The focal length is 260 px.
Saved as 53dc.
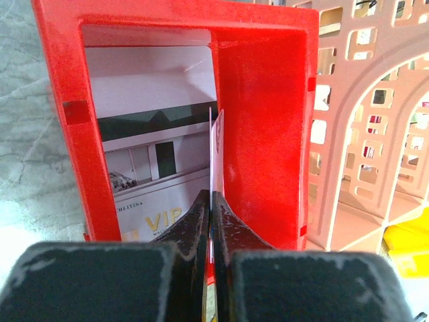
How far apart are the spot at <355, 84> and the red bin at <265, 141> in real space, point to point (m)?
About 0.059 meters apart.
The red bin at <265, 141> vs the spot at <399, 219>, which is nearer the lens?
The red bin at <265, 141> is closest.
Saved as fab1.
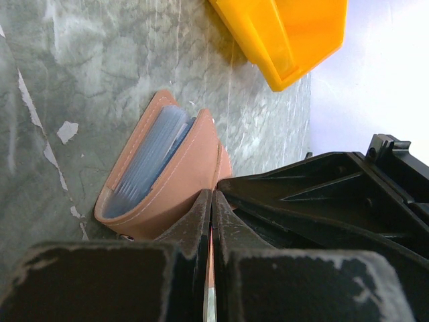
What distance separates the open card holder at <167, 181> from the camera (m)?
Around 0.115 meters.
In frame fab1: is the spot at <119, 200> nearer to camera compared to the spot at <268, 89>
Yep
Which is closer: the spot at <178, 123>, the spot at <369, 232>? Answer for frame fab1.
Going with the spot at <369, 232>.
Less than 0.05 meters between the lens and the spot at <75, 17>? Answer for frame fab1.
Nope
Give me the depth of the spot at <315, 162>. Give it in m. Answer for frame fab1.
0.157 meters from the camera.
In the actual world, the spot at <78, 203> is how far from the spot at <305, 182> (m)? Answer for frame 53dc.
About 0.140 meters, straight-line.
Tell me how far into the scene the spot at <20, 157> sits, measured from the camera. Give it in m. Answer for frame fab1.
I'd say 0.083 meters.
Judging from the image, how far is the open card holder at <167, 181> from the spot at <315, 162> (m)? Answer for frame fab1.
0.092 meters
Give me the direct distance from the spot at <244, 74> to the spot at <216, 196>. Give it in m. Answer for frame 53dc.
roughly 0.083 meters
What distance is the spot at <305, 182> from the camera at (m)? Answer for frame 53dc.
0.157 meters.
